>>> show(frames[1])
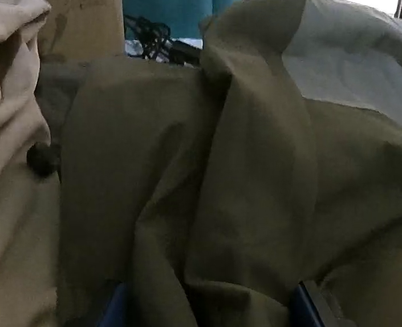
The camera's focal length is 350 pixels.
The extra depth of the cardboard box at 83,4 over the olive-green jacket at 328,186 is 14.8 cm.
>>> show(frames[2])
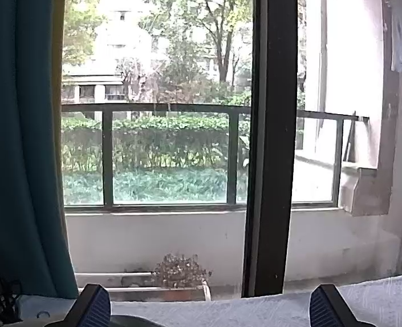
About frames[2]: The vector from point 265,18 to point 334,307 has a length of 59.2 cm.
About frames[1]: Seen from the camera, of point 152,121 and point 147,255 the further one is point 152,121.
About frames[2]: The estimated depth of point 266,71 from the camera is 59.8 cm.
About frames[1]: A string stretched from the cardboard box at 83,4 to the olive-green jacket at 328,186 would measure 25.7 cm.
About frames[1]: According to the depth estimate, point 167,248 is 10.7 cm from the camera.
